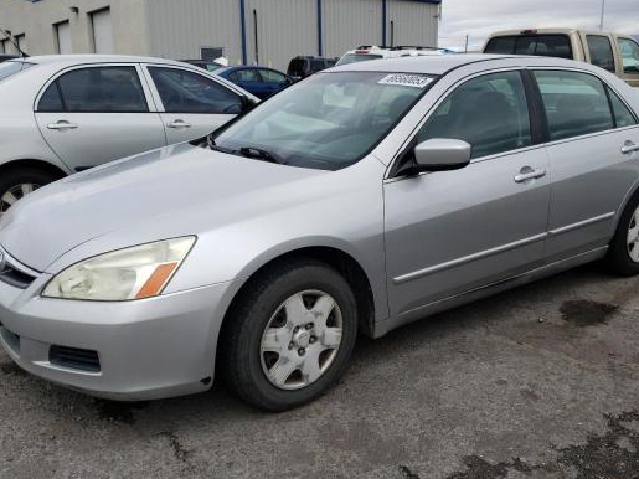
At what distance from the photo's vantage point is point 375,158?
316 centimetres

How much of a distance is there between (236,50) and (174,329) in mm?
28044

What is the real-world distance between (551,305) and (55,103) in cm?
399

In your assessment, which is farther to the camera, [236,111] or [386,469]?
[236,111]

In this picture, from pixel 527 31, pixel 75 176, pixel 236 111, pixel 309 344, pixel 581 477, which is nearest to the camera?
pixel 581 477

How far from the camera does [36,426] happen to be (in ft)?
9.51

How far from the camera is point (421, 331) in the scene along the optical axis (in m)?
3.80

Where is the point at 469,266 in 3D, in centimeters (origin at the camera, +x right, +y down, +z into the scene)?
(78, 14, 348)

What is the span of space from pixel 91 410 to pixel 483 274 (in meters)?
2.03

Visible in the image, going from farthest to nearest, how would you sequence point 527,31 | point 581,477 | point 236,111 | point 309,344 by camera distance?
point 527,31 → point 236,111 → point 309,344 → point 581,477

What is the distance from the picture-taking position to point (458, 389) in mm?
3158

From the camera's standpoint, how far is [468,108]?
11.6 feet

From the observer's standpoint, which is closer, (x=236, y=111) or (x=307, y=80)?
(x=307, y=80)

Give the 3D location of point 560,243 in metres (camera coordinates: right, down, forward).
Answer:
(1.42, 0.03, 3.94)

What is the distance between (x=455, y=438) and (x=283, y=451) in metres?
0.70

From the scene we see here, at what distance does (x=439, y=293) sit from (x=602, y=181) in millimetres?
1419

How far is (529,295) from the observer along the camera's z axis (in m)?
4.33

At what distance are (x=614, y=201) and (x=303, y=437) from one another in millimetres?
2587

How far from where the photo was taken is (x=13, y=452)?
273 cm

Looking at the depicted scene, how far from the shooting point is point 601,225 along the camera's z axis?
4.16 metres

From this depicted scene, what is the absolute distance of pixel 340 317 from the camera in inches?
120

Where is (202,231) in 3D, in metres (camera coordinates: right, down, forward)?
(-0.46, -0.03, 2.68)

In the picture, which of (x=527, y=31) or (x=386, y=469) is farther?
(x=527, y=31)
